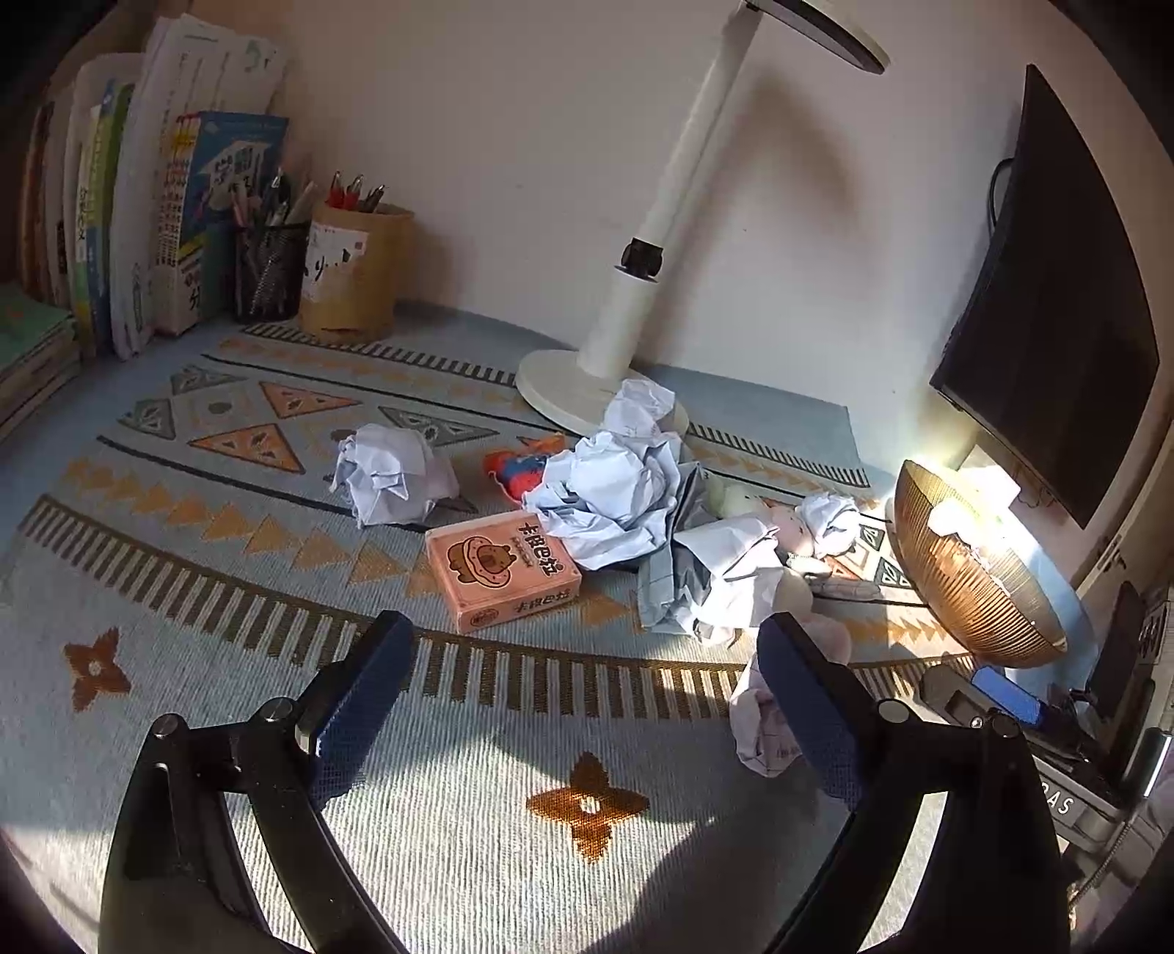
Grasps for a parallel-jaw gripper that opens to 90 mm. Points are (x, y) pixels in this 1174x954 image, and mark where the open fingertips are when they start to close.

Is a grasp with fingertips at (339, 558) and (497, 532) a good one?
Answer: No

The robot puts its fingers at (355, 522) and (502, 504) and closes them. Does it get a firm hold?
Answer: No

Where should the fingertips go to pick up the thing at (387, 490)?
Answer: [[318, 481], [475, 511]]

